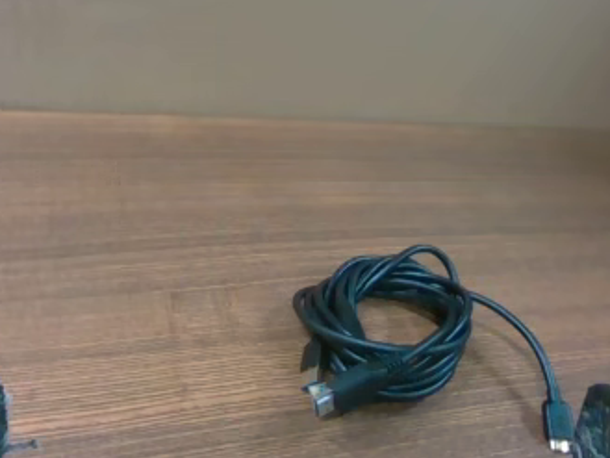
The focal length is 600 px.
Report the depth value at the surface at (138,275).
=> That's 15.7in.
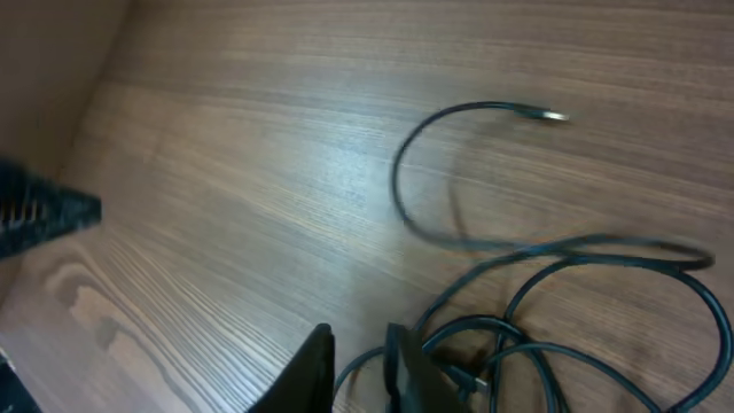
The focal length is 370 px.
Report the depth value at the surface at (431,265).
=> That's 13.4in.
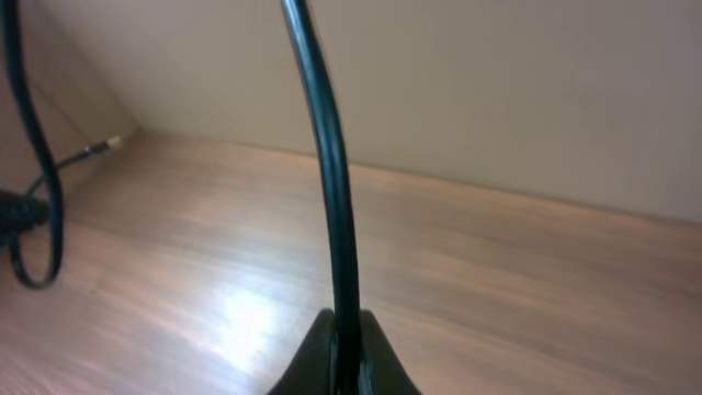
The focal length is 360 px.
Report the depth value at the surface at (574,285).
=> That's 18.0in.
